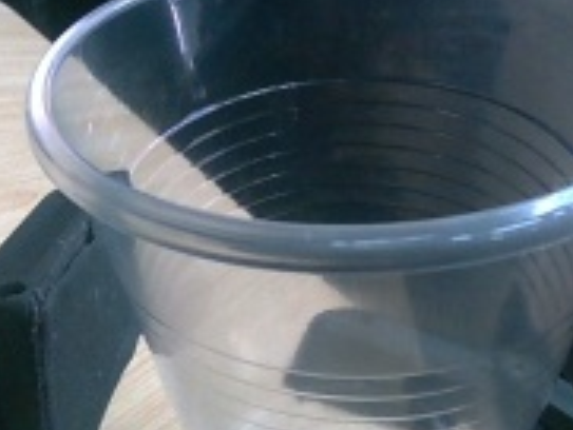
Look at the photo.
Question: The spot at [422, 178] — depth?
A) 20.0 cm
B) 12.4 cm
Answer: B

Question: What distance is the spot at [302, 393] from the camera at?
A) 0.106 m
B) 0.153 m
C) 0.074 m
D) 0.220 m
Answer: C

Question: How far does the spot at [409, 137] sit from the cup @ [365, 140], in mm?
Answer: 9 mm

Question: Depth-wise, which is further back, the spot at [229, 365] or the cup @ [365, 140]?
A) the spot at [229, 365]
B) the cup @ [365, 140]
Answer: B

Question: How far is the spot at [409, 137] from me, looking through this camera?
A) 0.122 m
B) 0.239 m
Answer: A

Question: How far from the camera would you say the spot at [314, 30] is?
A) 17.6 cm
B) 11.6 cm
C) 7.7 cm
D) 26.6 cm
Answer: B

